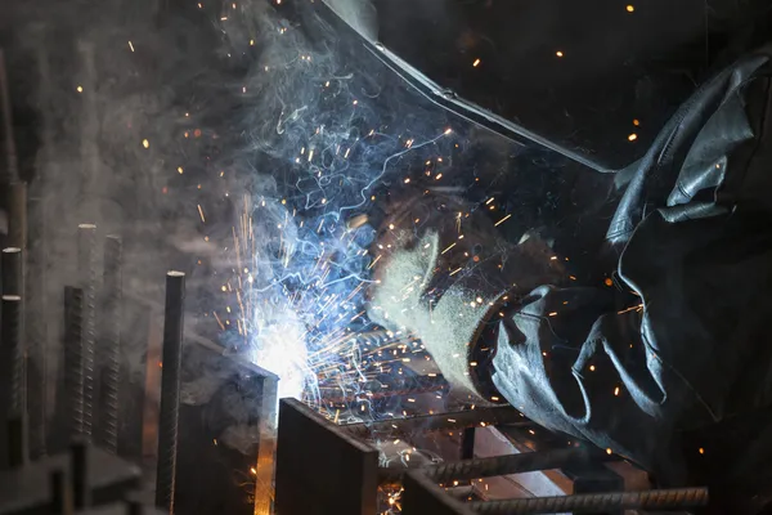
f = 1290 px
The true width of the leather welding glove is 0.18 m.
